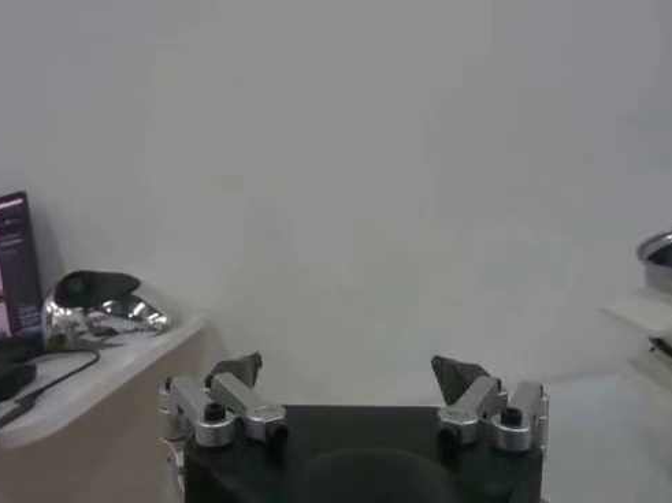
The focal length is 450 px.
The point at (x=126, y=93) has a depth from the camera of 69.1 cm.
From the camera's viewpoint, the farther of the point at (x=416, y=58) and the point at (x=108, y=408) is the point at (x=108, y=408).
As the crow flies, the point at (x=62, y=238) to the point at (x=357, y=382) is 54.1 cm.
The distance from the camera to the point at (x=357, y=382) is 70.0 cm.
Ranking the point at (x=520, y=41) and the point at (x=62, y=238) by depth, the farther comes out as the point at (x=62, y=238).
